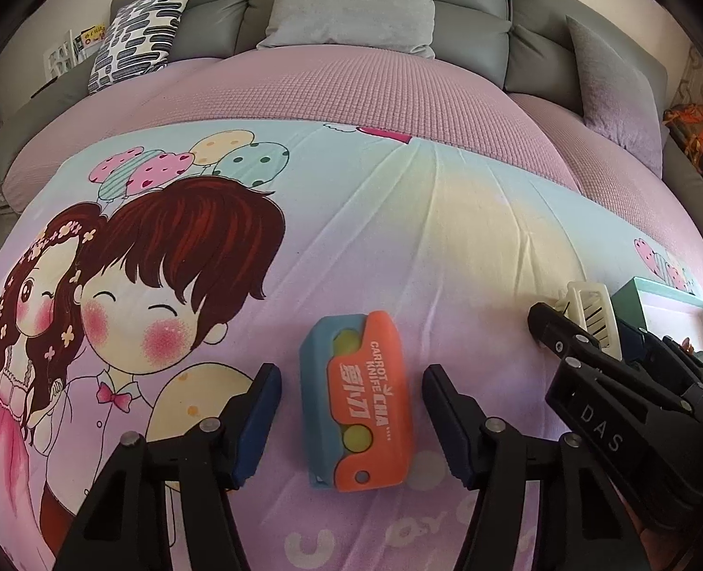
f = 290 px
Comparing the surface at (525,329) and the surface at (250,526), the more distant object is the surface at (525,329).
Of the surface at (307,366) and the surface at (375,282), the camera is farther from the surface at (375,282).
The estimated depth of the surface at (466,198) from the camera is 19 centimetres.
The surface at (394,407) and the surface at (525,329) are 10 centimetres apart.
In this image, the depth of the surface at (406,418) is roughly 10 centimetres.
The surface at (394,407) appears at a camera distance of 10 centimetres.
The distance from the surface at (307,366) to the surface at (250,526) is 8 centimetres.
